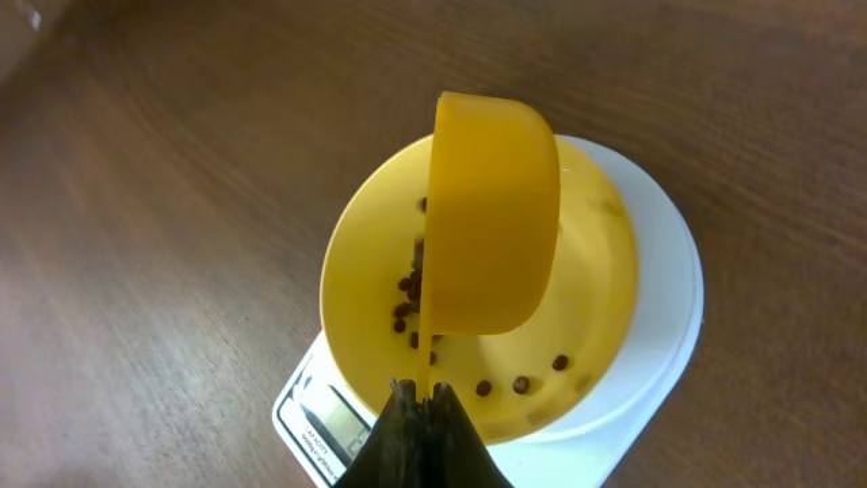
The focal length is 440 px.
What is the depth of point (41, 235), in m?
0.451
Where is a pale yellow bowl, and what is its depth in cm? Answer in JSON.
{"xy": [576, 327], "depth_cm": 17.4}
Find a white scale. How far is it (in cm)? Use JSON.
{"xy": [571, 453], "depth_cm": 17.8}
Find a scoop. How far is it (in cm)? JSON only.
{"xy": [495, 164], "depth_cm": 10.4}
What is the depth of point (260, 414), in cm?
27.1
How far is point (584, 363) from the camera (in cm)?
16.2
